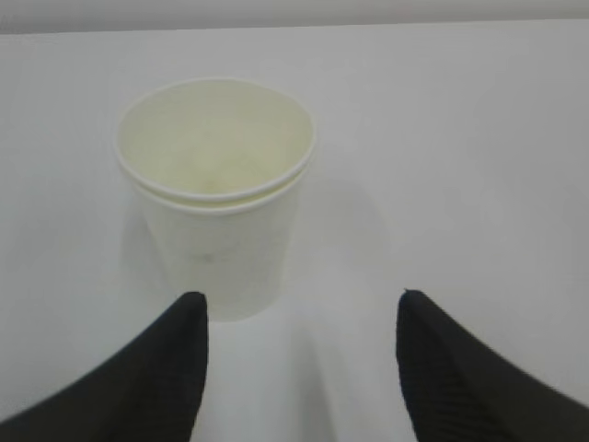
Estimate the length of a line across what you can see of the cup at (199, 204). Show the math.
Physical size ≈ 9.3 cm
Opposite edges: (178, 292), (231, 79)
Size in pixels = √((231 - 178)² + (292 - 79)²) = 219 px
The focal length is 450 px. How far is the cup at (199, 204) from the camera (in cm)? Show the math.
Distance = focal length × physical size / size in pixels = 450 × 9.3 / 219 = 19.1 cm
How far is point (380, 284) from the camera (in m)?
0.220
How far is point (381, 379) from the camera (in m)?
0.185
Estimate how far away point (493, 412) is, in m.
0.069
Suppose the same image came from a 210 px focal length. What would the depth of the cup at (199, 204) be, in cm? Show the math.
Distance = focal length × physical size / size in pixels = 210 × 9.3 / 219 = 8.9 cm
